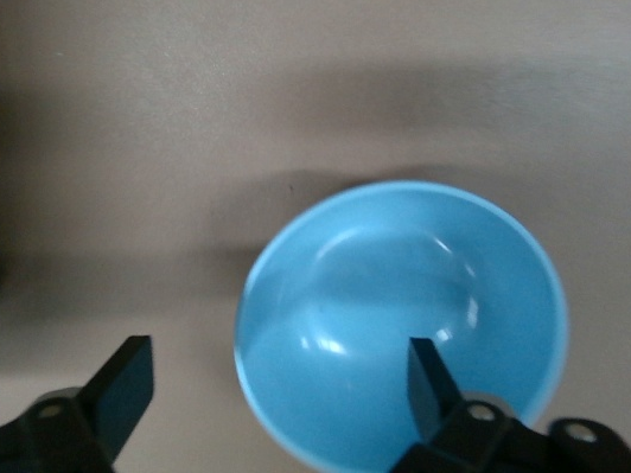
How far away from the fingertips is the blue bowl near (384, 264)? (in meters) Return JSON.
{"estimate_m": 0.073}
